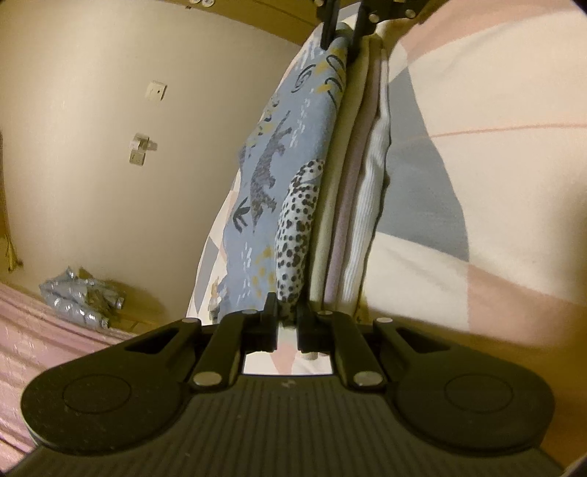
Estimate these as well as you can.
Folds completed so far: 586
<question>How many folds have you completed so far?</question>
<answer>586 folds</answer>
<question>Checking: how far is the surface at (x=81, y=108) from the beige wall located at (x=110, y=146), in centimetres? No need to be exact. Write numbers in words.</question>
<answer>Thirty-one centimetres.</answer>
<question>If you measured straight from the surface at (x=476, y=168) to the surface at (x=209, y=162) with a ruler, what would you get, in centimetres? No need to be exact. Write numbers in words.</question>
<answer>One hundred forty-five centimetres.</answer>
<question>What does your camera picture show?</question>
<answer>A stack of folded fabric with a patterned bluish-grey outer layer is in front of a black gripper, on a pastel checked cloth with a plain wall behind.</answer>
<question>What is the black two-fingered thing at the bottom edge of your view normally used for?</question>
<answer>It is used for grasping and holding objects.</answer>
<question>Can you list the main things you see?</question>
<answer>Folded cloths, checked fabric, black grippers, wall, clear plastic</answer>
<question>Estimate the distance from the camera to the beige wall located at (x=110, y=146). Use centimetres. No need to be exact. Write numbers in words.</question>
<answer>One hundred twenty-two centimetres.</answer>
